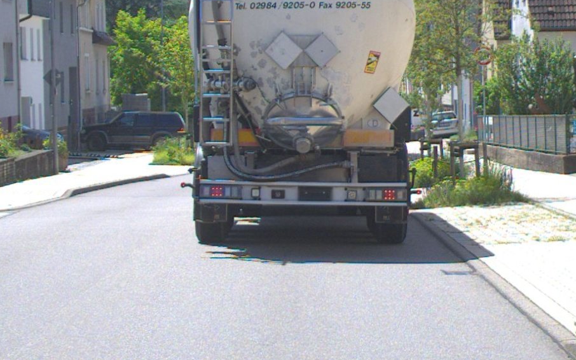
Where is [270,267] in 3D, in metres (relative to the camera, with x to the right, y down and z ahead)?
(-0.17, 0.88, 21.96)

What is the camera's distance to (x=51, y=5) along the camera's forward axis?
75.8 metres

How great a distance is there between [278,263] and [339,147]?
1665mm

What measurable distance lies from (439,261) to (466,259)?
0.54 metres

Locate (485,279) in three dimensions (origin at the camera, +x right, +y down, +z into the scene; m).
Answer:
(1.85, 0.93, 20.38)

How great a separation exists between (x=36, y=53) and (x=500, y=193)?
135ft

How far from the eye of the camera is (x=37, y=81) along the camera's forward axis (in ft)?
247

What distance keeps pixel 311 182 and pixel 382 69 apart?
1.44 m

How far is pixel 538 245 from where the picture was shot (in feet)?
81.2

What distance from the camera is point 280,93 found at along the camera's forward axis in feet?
76.6

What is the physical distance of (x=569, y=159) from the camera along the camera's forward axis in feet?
163

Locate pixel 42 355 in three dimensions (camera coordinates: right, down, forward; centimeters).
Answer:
(-159, 113, 1425)

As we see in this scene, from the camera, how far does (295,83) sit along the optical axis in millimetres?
23205

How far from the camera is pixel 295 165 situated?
23.4 metres

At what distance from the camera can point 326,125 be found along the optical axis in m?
22.8

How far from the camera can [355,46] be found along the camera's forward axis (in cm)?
2307
